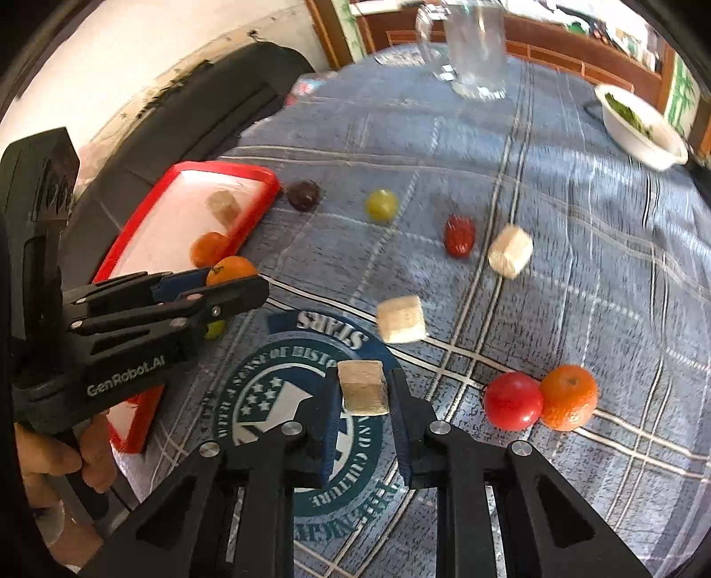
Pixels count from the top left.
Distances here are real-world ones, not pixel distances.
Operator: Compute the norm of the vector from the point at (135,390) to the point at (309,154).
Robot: 28 cm.
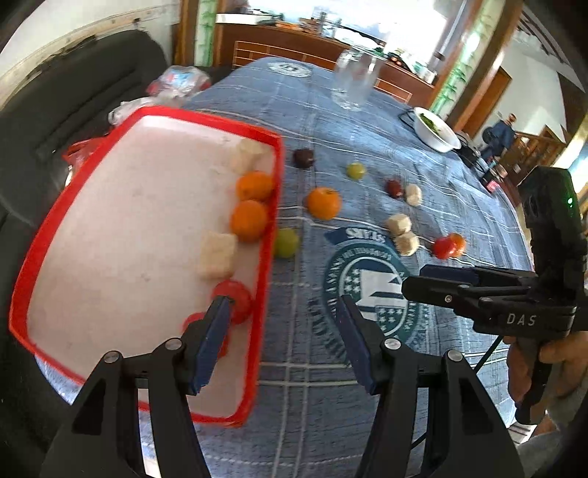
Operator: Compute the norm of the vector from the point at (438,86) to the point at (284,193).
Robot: 126 cm.
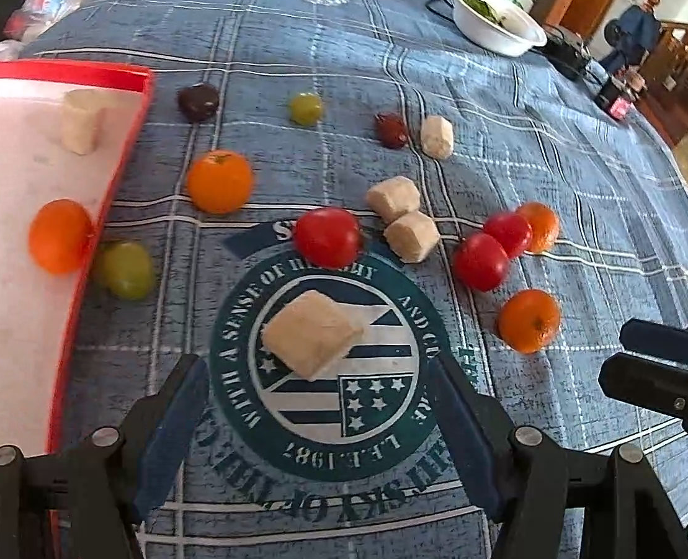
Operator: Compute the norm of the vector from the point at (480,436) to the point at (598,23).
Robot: 572 cm.
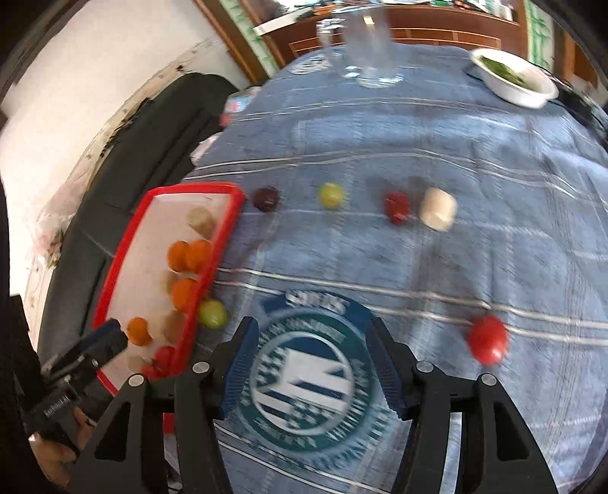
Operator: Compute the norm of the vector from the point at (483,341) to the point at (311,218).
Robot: 18 cm.
